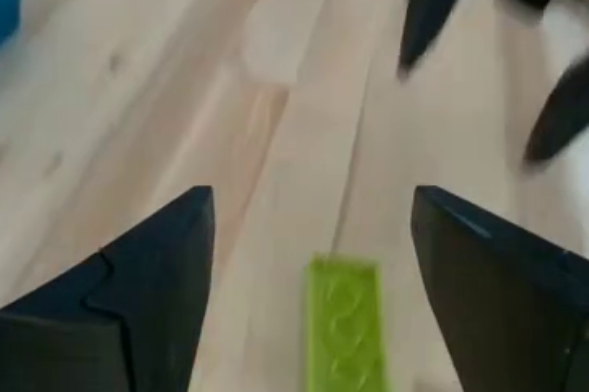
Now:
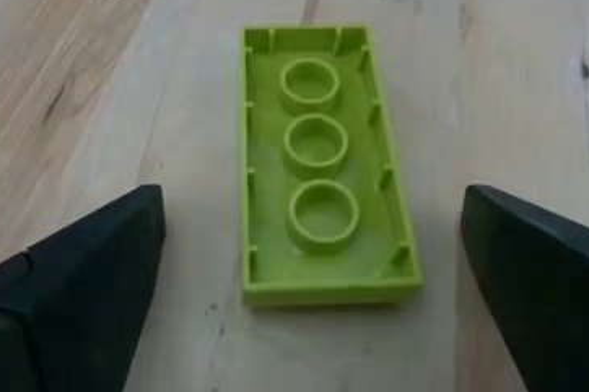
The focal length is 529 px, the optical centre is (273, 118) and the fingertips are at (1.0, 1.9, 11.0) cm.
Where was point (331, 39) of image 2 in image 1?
[357, 269]
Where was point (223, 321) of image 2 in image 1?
out of view
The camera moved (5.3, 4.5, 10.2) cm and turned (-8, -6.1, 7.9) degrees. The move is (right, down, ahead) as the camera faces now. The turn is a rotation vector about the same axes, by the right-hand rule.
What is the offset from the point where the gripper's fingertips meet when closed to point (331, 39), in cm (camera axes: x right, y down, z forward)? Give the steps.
Match in image 1: (357, 269)
Lens distortion: small
With the camera's turn undone = (357, 269) rotated by (8, 6.1, -7.9) degrees = (428, 178)
Shift in y = 178 - 39 = 139 px
Pixels from centre = 178 - 118 = 60 px
Depth = (focal length * move down - pixels from centre * move ahead) / shift = (529 * 4.5 - 60 * 10.2) / 139 = (2380.5 - 612) / 139 = 1768.5 / 139 = 12.7 cm
Right of the camera = (x - centre x) * depth / focal length = (331 - 273) * 12.7 / 529 = 1.4 cm
Down from the camera = (y - centre y) * depth / focal length = (39 - 118) * 12.7 / 529 = -1.9 cm
Offset = (right, down, depth) - fingertips = (1.4, -1.9, 12.7) - (1.0, 1.9, 11.0) = (0.4, -3.8, 1.7) cm
If I closed now, would that point be between the fingertips? no
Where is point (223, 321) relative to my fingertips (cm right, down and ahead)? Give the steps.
Match in image 1: out of view, so can't triangulate
Estimated depth ~ 10.0 cm
Right of the camera = (x - centre x) * depth / focal length = (223 - 273) * 10.0 / 529 = -0.9 cm
Down from the camera = (y - centre y) * depth / focal length = (321 - 118) * 10.0 / 529 = 3.8 cm
Offset = (right, down, depth) - fingertips = (-0.9, 3.8, 10.0) - (1.0, 1.9, 11.0) = (-1.9, 1.9, -1.0) cm
If I closed now, would that point be between the fingertips? maybe
